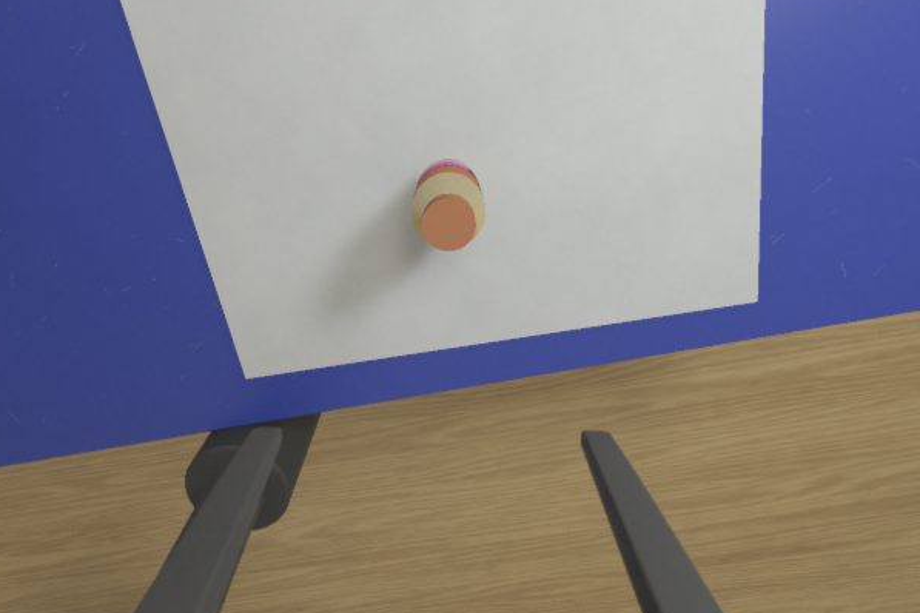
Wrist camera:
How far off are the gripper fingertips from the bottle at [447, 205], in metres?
0.193 metres
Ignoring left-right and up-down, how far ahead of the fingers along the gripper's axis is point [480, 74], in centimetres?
29.4 centimetres
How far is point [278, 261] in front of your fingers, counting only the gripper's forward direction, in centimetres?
29.4 centimetres
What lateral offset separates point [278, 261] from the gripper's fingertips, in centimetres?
left 11.6 centimetres
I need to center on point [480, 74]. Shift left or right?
right
